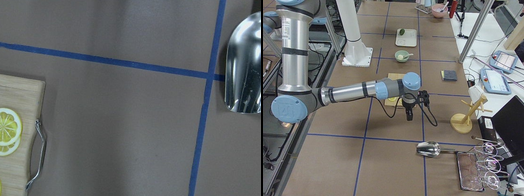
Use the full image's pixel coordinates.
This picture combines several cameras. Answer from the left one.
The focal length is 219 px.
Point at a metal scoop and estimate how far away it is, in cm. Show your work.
Pixel: (249, 68)
Opposite edges: (246, 18), (246, 113)
Size in pixels = 113 - 18 = 95 px
True size ≈ 13.8 cm
Depth = focal length · true size / size in pixels = 219 · 13.8 / 95 = 31.8 cm
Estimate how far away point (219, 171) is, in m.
0.339
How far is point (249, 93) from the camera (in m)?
0.319
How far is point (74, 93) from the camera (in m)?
0.355
